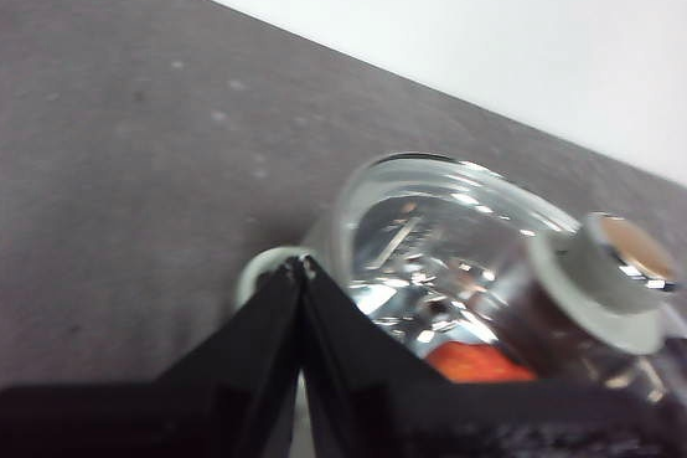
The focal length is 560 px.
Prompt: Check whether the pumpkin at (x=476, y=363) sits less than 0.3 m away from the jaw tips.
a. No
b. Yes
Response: b

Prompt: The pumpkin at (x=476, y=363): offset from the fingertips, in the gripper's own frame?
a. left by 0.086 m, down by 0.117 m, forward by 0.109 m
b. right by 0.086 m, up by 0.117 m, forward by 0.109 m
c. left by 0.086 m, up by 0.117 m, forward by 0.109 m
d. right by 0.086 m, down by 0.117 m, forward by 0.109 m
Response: d

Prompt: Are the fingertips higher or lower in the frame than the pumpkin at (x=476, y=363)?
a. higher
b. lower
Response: a

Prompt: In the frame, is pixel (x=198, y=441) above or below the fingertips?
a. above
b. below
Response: b

